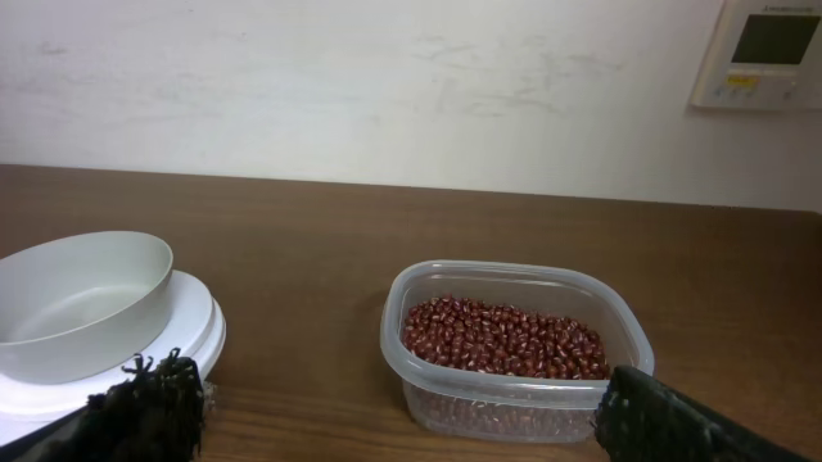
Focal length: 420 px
from the fingertips, is the bowl located at column 84, row 303 under 10 cm away no
